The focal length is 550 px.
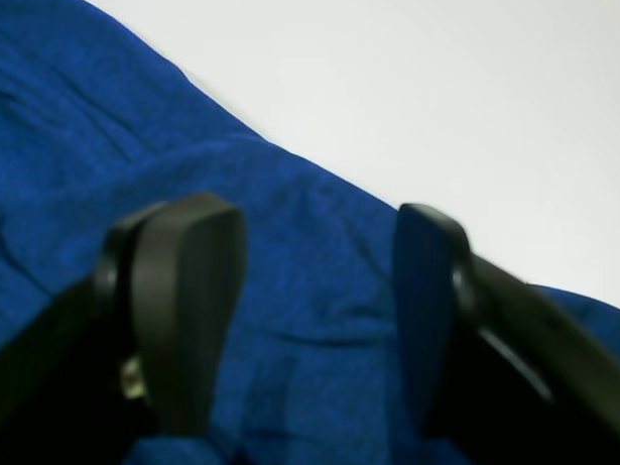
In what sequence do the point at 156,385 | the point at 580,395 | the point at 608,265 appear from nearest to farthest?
1. the point at 580,395
2. the point at 156,385
3. the point at 608,265

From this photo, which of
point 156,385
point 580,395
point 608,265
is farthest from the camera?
point 608,265

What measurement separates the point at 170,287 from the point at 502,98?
19.2 cm

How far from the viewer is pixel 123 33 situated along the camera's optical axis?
29.6 centimetres

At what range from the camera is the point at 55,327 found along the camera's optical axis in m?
0.077

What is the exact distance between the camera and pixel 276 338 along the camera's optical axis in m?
0.227

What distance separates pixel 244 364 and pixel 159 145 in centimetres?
11.2

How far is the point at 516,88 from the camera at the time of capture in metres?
0.231

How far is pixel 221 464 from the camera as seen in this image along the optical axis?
0.709 ft

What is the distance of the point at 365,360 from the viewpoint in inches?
8.51

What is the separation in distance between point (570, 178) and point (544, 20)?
0.232ft

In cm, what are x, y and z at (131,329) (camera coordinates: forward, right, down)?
(8.1, -2.6, 1.4)

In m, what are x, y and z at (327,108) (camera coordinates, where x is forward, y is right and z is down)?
(0.254, 0.008, -0.055)

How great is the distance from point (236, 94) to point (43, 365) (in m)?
0.218

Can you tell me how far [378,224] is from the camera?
228mm

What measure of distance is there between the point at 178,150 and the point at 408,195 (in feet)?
0.353

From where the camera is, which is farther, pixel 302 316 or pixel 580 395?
pixel 302 316

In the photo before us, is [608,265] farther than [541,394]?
Yes

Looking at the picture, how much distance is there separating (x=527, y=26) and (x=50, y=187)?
0.233m

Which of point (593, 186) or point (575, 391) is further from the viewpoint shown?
point (593, 186)

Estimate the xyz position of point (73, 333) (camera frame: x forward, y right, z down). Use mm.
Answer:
(75, -32, 14)

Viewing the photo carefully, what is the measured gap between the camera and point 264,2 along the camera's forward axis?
279 millimetres

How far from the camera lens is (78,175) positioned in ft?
0.905
